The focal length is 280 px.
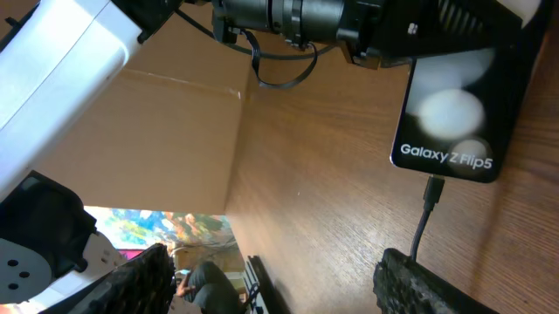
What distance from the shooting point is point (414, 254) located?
9.40 inches

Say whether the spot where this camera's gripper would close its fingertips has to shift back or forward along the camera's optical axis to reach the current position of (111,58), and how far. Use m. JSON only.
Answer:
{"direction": "forward", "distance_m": 0.083}

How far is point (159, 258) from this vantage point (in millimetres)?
87

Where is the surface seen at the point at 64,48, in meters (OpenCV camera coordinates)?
(-0.129, -0.066, 0.171)

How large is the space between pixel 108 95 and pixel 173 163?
0.818ft

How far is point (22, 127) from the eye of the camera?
18.0 centimetres

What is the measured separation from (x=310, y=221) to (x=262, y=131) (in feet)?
0.999

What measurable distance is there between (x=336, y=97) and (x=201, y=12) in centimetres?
55.0

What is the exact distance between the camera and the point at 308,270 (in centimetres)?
41.0

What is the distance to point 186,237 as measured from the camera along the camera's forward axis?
246.1cm

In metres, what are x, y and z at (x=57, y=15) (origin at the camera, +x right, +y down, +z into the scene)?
(-0.129, -0.083, 0.165)

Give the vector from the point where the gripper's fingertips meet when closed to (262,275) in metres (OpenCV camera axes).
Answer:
(-0.029, 0.202, 0.467)

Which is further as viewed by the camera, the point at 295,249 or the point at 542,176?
the point at 295,249

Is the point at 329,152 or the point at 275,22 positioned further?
the point at 329,152

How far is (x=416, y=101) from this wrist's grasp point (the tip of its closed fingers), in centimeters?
16.5

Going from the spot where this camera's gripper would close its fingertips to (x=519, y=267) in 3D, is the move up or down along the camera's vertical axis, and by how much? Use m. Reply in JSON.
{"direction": "down", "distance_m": 0.036}

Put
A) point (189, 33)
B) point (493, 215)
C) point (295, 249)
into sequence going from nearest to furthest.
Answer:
point (493, 215)
point (295, 249)
point (189, 33)

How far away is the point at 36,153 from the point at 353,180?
29.8 centimetres

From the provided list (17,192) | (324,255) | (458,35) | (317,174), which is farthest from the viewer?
(317,174)

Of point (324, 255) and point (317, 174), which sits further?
point (317, 174)

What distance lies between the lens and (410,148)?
20.8 centimetres

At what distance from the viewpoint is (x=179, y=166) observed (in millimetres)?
853

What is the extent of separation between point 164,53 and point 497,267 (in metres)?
0.803

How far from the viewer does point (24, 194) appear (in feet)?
0.822

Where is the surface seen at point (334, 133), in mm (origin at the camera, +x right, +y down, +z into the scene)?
(79, -32, 388)

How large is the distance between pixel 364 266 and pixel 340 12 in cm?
25.3

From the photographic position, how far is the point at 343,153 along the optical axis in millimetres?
366
